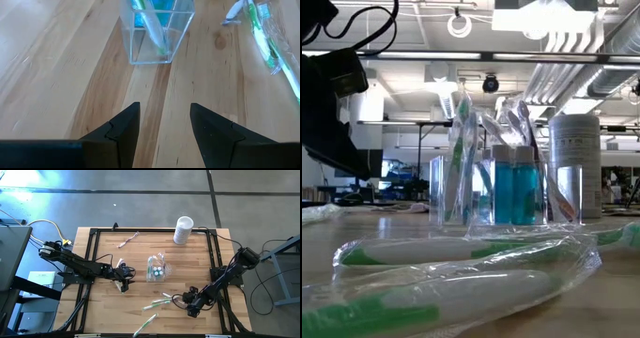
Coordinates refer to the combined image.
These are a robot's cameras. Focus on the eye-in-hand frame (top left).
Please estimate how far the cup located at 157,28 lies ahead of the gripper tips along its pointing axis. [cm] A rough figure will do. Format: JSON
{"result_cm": 8}
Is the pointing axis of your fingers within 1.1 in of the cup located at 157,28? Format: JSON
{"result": false}
